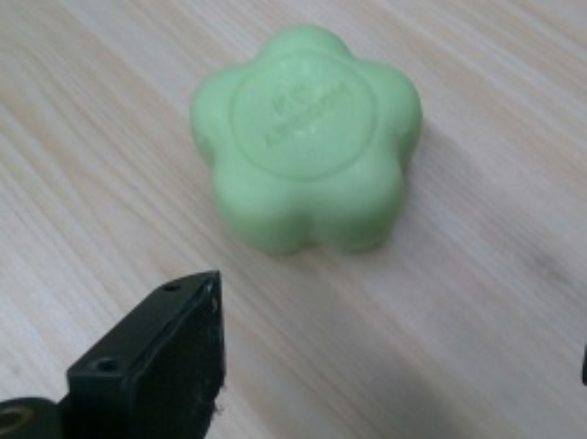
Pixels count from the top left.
the green soap measured width - 6 centimeters
range to the green soap - 13 centimeters
